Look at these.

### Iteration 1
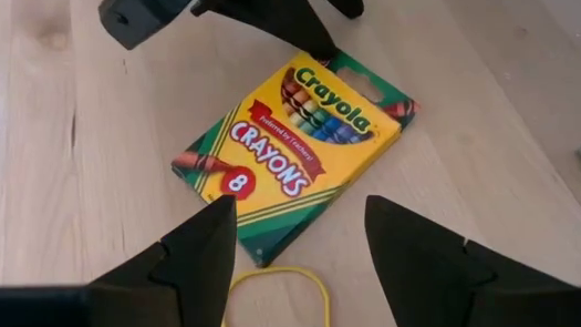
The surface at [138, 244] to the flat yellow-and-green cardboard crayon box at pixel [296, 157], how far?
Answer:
Roughly 9.3 centimetres.
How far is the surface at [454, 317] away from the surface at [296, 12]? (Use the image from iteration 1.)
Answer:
That's roughly 15.1 centimetres.

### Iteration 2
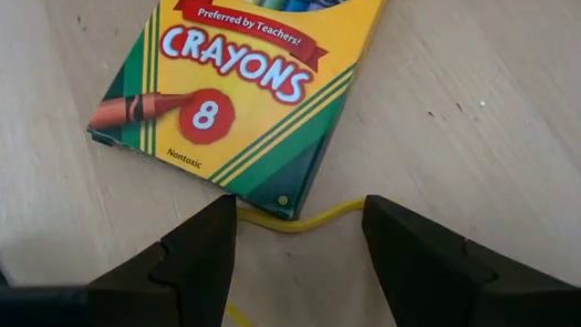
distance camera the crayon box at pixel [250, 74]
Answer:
Estimated at 10.9 centimetres.
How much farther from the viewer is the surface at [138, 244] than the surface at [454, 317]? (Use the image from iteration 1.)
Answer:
Something like 11.5 centimetres.
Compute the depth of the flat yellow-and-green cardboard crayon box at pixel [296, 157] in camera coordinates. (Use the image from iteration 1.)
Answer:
It's roughly 18.3 centimetres from the lens.
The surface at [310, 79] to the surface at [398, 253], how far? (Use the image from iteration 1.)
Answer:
My estimate is 12.9 centimetres.
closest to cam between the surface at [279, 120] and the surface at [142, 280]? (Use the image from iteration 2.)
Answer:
Should be the surface at [142, 280].
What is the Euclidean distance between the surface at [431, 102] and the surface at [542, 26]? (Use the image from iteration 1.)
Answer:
approx 8.3 centimetres
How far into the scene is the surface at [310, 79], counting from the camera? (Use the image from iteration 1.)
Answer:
Roughly 19.7 centimetres from the viewpoint.
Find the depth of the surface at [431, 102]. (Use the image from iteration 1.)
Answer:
Roughly 19.8 centimetres from the viewpoint.
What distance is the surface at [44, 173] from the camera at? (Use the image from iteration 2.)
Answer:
Looks like 11.5 centimetres.
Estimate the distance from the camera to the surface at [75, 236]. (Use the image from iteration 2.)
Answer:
11.1 centimetres from the camera.
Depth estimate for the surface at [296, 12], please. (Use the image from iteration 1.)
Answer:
Depth: 17.5 centimetres.
